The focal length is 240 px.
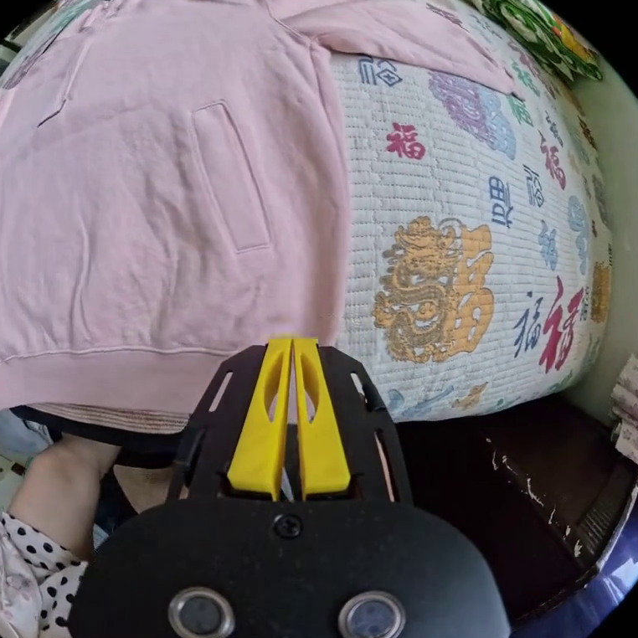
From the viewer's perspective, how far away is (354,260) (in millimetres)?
207

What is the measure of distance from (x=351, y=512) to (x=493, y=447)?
1.509 feet

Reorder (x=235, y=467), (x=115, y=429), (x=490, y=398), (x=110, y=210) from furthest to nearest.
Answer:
1. (x=490, y=398)
2. (x=115, y=429)
3. (x=110, y=210)
4. (x=235, y=467)

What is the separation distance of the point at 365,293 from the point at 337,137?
139 millimetres

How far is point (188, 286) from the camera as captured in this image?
6.27 inches

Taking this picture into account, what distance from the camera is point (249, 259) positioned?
165 mm

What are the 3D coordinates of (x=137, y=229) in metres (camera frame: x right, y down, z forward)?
(-0.140, -0.076, 0.146)

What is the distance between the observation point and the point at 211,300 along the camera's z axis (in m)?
0.164

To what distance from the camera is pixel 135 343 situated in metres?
0.165

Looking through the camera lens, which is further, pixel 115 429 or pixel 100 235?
pixel 115 429

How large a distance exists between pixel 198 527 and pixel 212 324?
0.502 ft

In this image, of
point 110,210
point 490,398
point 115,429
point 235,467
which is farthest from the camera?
point 490,398

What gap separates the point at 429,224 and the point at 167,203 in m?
0.232

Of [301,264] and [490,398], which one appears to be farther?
[490,398]

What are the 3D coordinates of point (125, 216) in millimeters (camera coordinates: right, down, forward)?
(-153, -89, 141)

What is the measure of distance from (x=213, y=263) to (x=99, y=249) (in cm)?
11.0

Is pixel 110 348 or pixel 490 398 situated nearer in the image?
pixel 110 348

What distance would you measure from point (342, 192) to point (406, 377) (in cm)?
19.0

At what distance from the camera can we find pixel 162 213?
0.147m

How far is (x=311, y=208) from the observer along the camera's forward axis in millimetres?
181

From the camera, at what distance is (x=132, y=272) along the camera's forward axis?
0.151 m

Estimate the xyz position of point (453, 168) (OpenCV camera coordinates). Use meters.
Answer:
(0.146, -0.162, 0.205)

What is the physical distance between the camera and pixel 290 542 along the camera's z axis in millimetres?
36
